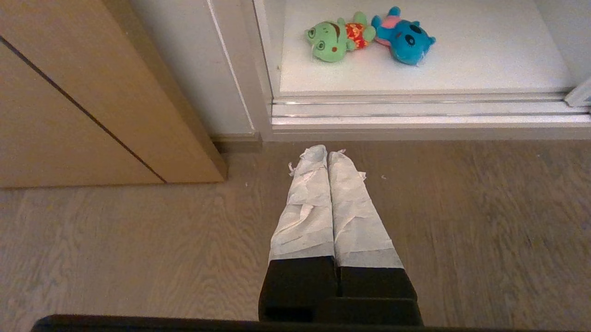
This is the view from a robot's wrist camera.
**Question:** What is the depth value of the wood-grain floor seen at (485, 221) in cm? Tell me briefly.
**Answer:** Looks like 71.7 cm.

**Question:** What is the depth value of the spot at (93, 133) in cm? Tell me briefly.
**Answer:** Looks like 56.6 cm.

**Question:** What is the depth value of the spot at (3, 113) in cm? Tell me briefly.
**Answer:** Looks like 50.6 cm.

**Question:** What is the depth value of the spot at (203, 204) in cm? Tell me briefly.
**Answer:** Looks like 78.2 cm.

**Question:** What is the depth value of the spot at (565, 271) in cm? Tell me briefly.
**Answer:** Looks like 66.0 cm.

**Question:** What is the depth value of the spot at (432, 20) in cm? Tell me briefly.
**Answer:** Looks like 90.7 cm.

